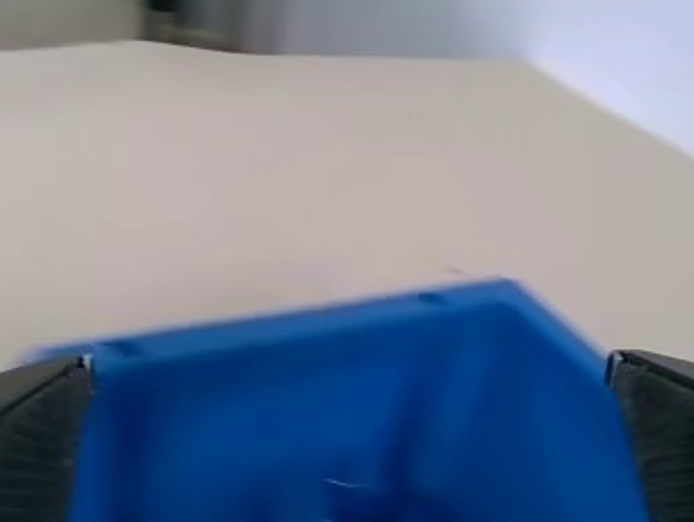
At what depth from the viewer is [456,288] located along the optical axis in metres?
0.240

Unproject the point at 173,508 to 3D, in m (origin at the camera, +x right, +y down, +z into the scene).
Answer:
(-0.046, 0.065, 0.208)

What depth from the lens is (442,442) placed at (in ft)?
0.837

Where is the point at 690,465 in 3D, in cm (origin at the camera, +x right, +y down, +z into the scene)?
(3.5, 2.1, 8.3)

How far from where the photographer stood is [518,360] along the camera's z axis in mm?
243

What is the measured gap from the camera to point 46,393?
0.083 m

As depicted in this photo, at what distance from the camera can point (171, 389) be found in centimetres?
19.1

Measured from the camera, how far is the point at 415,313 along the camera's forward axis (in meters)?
0.224

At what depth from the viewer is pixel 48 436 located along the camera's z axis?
0.082 metres

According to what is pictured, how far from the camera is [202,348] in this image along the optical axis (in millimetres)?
191

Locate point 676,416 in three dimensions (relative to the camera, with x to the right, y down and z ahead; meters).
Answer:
(0.035, 0.016, 0.086)

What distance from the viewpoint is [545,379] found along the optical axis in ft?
0.776
